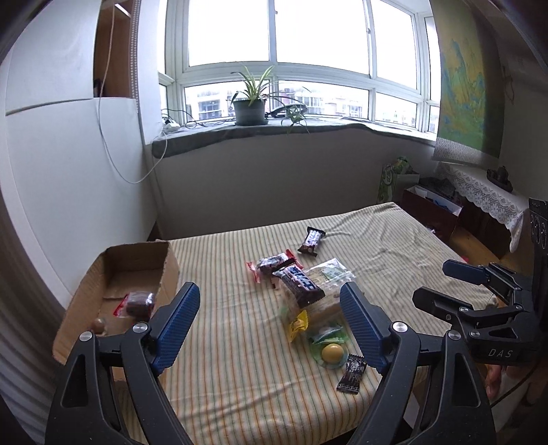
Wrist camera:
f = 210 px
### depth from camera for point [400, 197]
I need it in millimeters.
~929 millimeters

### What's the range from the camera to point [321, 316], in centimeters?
~25.8 centimeters

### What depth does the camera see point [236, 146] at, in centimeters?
~76.5 centimeters

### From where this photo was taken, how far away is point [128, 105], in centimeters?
~51.4 centimeters

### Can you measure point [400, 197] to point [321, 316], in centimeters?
~94.0 centimeters

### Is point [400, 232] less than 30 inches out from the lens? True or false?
True

